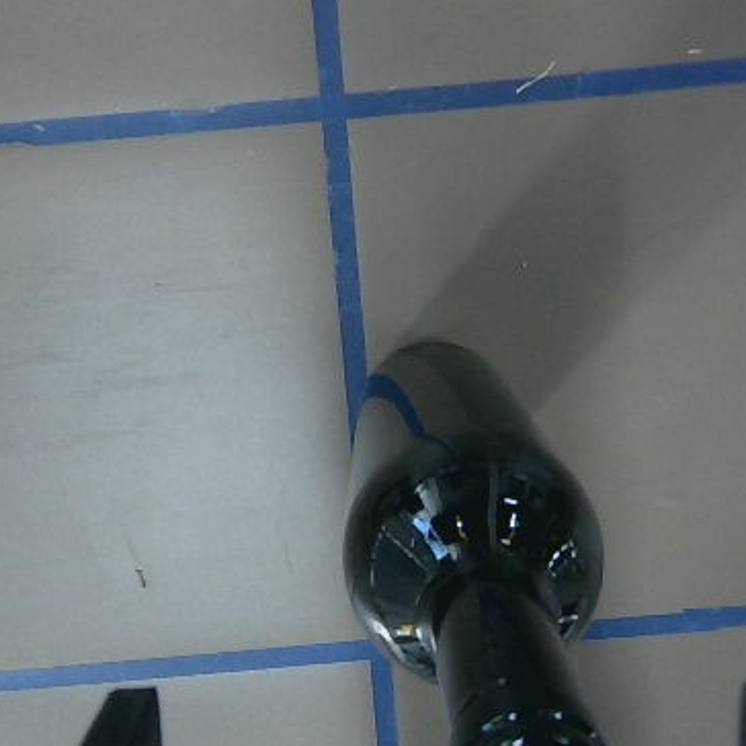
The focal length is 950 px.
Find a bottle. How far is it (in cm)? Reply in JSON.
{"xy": [472, 552], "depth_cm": 23.5}
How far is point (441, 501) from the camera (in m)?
0.247
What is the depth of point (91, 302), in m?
0.394
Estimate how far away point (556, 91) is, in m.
0.379
